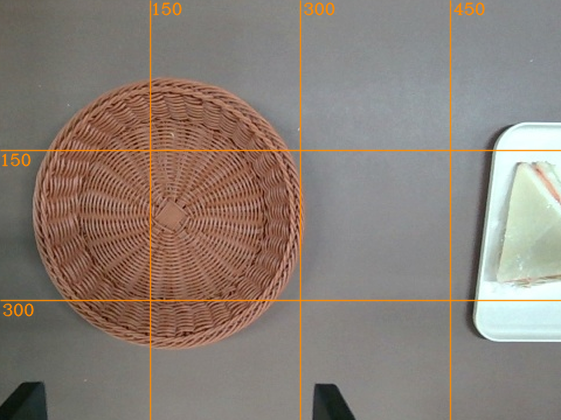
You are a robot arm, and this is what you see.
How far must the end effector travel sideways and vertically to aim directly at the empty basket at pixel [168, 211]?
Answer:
42 mm to the left, 30 mm up
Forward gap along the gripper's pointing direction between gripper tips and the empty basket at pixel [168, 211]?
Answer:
Approximately 378 mm
